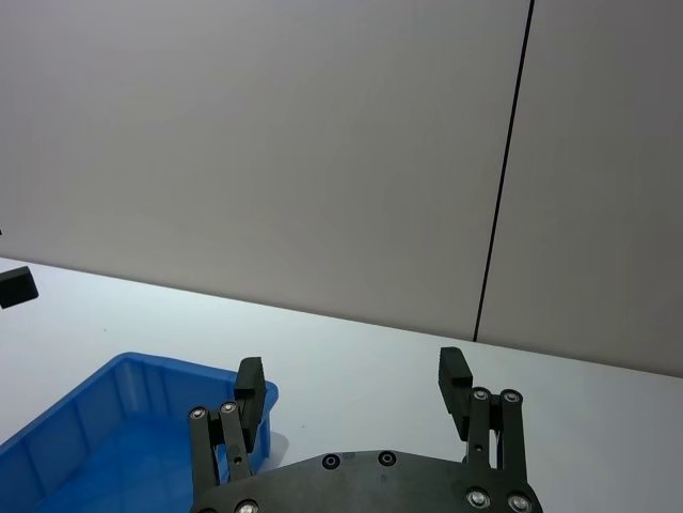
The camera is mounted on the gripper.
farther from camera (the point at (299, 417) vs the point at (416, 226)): The point at (416, 226).
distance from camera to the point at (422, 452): 41.1 centimeters.
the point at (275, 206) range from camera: 60.7 centimeters.
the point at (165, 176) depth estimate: 64.2 centimeters.
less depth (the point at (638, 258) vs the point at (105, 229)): The point at (638, 258).
